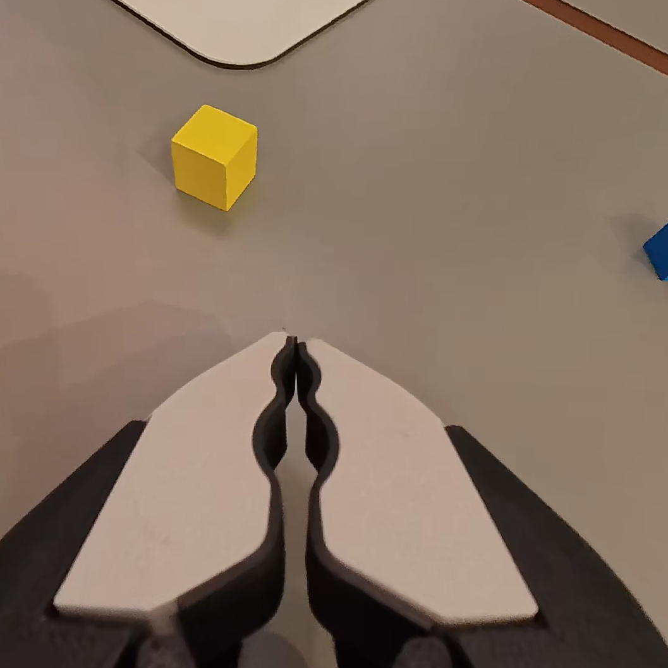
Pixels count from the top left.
Question: is the camera less than 50 millimeters away from the spot at <384, 419>
Return JSON.
Answer: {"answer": false}

Question: Depth to the spot at <468, 281>, please. (in millimetres) Return JSON.
Answer: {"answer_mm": 220}

Question: Relative to the camera, is the spot at <667, 195> farther off than the spot at <412, 349>? Return JSON.
Answer: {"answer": true}

